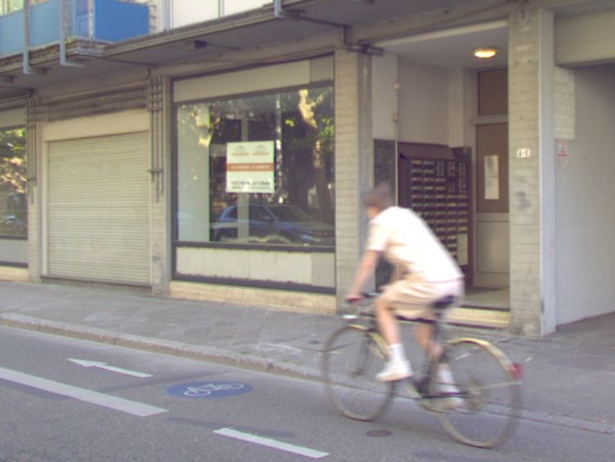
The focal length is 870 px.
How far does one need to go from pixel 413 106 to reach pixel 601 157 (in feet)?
9.24

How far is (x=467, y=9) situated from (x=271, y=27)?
2.51m

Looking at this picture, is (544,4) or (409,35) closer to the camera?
(544,4)

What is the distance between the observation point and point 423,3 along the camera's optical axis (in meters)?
9.54

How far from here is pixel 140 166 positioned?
1410cm

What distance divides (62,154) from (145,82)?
110 inches

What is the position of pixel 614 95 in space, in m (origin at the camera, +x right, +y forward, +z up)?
(3.74, 10.33, 1.60)

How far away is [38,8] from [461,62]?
21.3 feet

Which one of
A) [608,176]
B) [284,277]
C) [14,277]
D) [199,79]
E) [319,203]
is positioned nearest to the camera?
[608,176]

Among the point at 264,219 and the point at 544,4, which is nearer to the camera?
the point at 544,4

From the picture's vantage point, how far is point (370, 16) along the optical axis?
10175mm

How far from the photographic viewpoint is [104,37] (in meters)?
13.0

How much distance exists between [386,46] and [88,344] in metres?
5.06

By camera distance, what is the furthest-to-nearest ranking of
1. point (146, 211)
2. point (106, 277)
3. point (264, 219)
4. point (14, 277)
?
point (264, 219) > point (14, 277) > point (106, 277) > point (146, 211)

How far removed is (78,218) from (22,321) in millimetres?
3678

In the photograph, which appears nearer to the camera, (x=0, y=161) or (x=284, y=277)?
(x=284, y=277)

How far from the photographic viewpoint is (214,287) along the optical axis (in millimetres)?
12842

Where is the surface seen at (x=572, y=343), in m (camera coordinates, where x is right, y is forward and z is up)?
(2.66, 8.62, -1.09)

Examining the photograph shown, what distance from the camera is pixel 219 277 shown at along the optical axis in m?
12.8

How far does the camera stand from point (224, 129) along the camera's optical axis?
18048mm

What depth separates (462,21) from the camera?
949 cm

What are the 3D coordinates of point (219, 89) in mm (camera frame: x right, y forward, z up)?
(-1273, 12648, 2010)

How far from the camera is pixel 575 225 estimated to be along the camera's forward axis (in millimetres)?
9608
